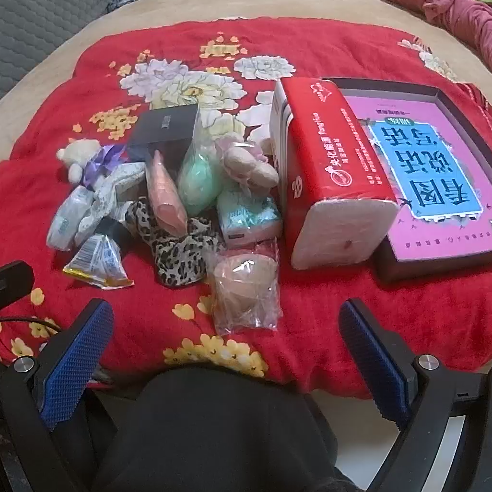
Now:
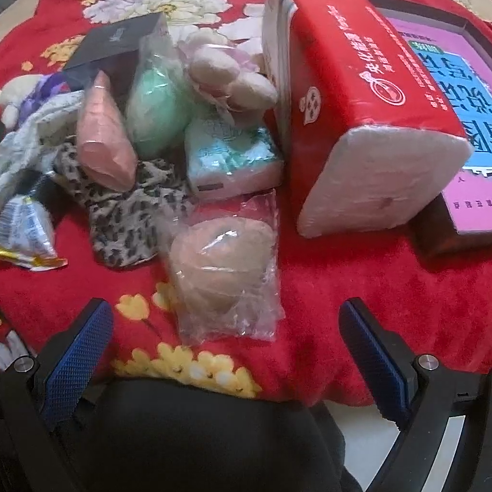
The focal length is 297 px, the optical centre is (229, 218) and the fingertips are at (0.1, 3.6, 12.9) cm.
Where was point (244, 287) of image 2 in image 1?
[258, 293]
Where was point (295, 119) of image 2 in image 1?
[289, 194]
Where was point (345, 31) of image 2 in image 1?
[321, 135]
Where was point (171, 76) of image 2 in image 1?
[207, 159]
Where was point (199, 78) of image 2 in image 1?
[230, 167]
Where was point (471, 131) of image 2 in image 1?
[427, 189]
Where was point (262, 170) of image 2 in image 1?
[268, 226]
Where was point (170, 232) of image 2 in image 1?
[215, 261]
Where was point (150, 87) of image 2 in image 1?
[197, 169]
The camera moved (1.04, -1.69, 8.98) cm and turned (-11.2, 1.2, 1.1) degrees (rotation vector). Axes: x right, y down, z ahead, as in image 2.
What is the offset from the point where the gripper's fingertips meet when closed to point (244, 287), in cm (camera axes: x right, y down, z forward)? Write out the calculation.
Match in image 1: (258, 293)
Lens distortion: small
With the camera's turn undone = (258, 293) rotated by (11.2, -1.2, -1.1) degrees = (252, 233)
Shift in y = 233 - 287 = -54 px
Pixels from centre = 233 - 218 = 15 px
Depth = (focal length * move down - pixels from centre * move ahead) / shift = (297 * (-1.69) - 15 * 8.98) / (-54) = (-501.93 - 134.7) / (-54) = -636.63 / (-54) = 11.8 cm
Right of the camera = (x - centre x) * depth / focal length = (244 - 229) * 11.8 / 297 = 0.6 cm
Down from the camera = (y - centre y) * depth / focal length = (287 - 218) * 11.8 / 297 = 2.7 cm
Offset = (right, down, depth) - fingertips = (0.6, 2.7, 11.8) - (0.1, 3.6, 12.9) = (0.5, -0.9, -1.1) cm
Between the fingers? maybe
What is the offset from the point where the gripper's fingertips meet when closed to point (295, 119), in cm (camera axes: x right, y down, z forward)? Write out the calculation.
Match in image 1: (289, 194)
Lens distortion: too large to triangulate
Estimated depth ~ 13.9 cm
Right of the camera ~ 3.3 cm
Down from the camera ~ -4.9 cm
Offset = (right, down, depth) - fingertips = (3.3, -4.9, 13.9) - (0.1, 3.6, 12.9) = (3.2, -8.5, 1.0) cm
Between the fingers? no
